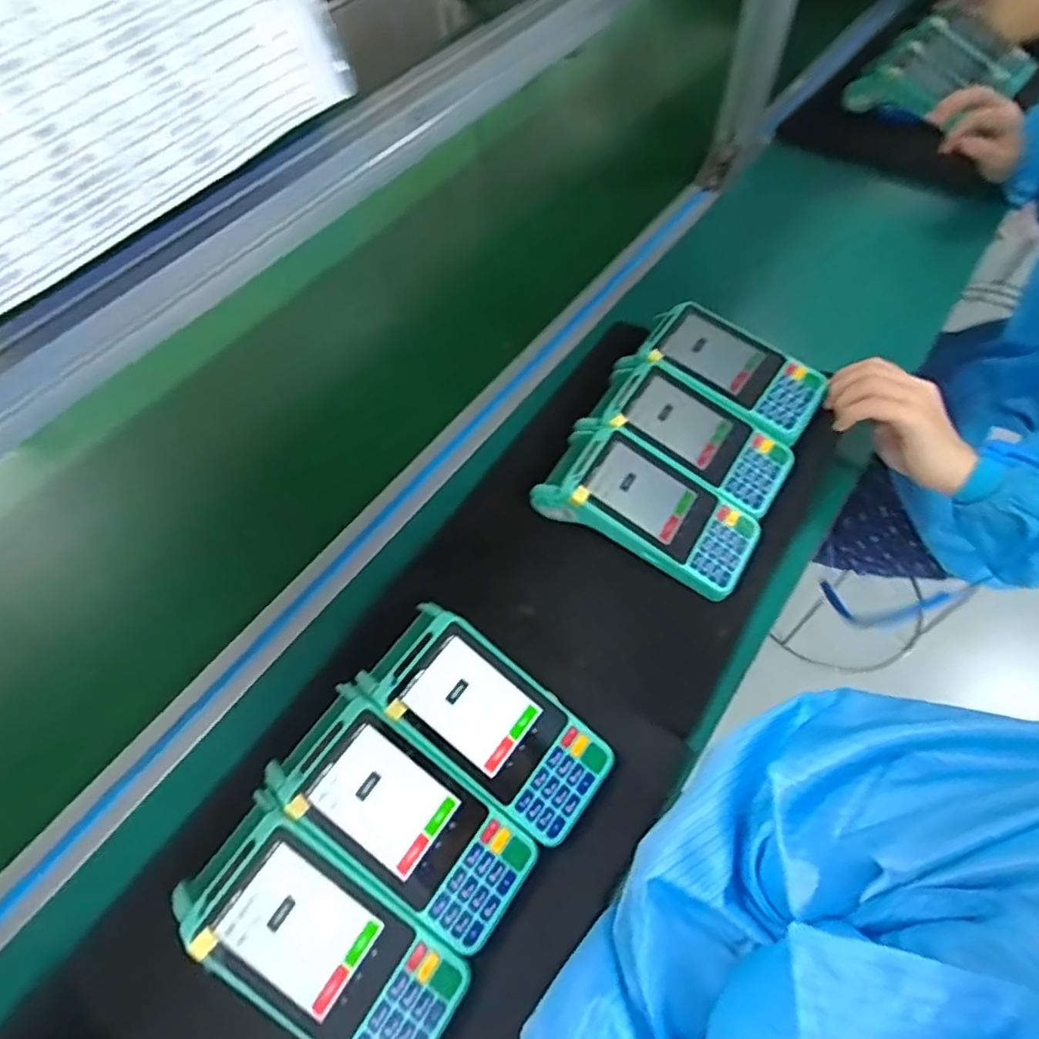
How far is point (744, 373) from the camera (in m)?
0.522
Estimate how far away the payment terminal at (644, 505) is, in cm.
49.0
